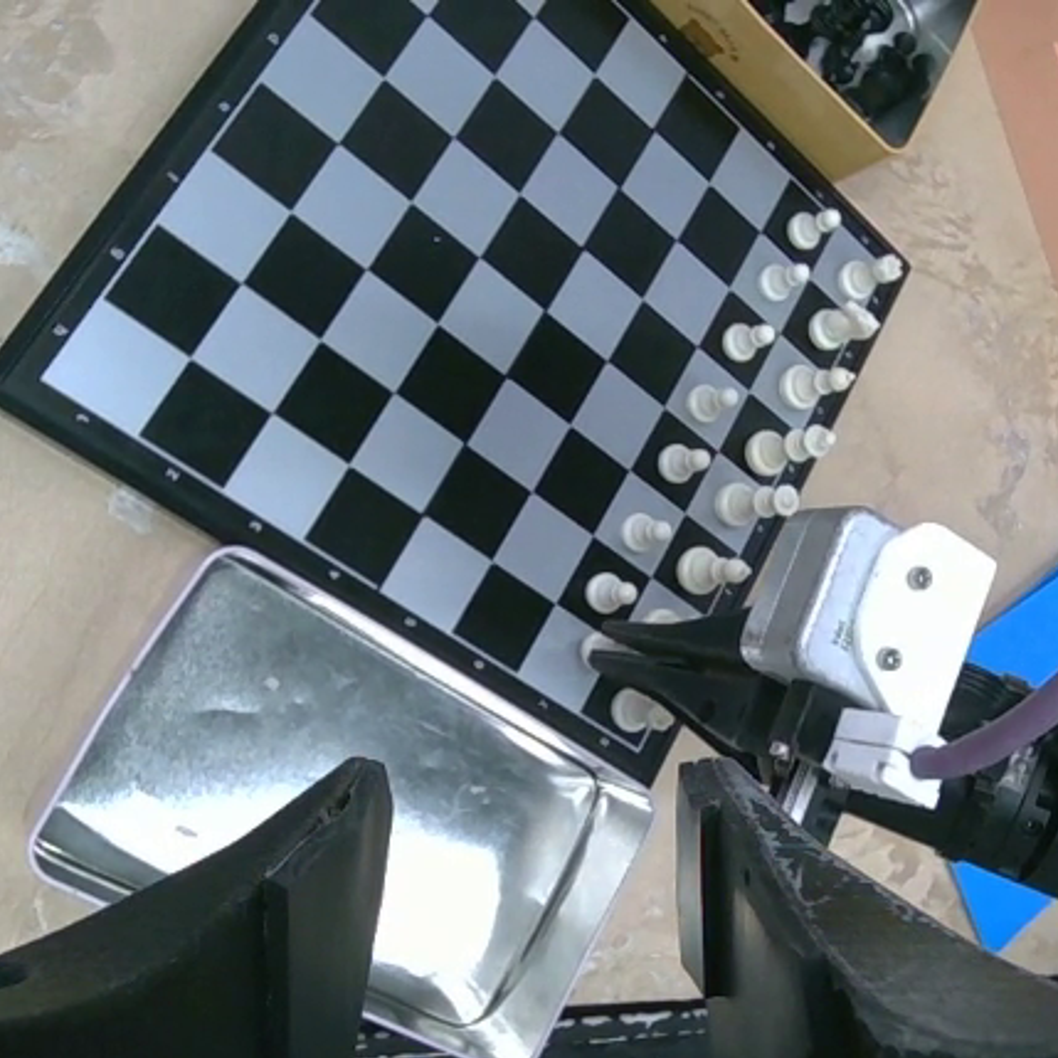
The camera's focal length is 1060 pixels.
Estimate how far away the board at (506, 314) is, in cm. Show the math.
Actual size ≈ 24.6 cm
Edge pixels: (171, 122), (740, 448)
Size in the image = √((740 − 171)² + (448 − 122)²) = 656 px
Depth = focal length × actual size ÷ size in the image = 1060 × 24.6 ÷ 656 = 39.8 cm
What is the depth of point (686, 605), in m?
0.446
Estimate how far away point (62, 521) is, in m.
0.348
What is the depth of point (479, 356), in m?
0.399
